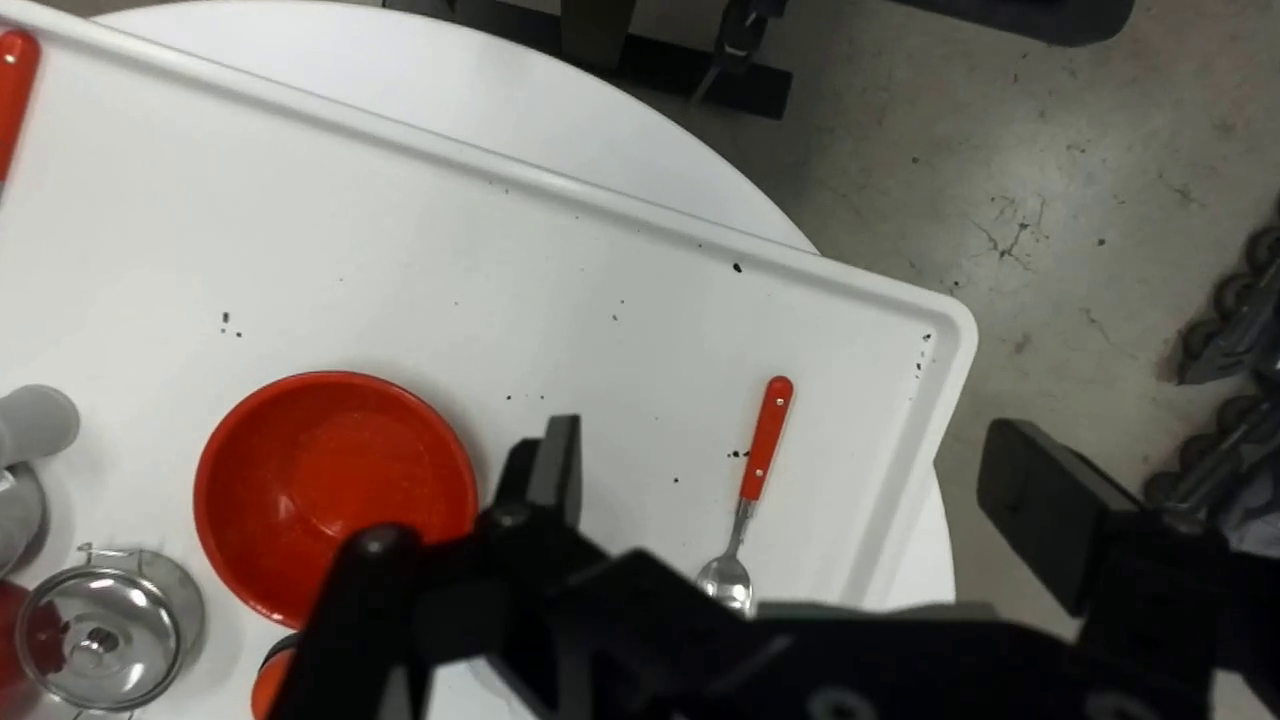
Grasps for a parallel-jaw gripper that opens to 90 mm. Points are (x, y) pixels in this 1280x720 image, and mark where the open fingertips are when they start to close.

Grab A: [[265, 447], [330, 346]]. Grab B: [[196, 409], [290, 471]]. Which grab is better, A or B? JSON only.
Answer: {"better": "B", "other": "slips"}

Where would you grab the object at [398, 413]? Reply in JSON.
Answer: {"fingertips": [[225, 400], [293, 462]]}

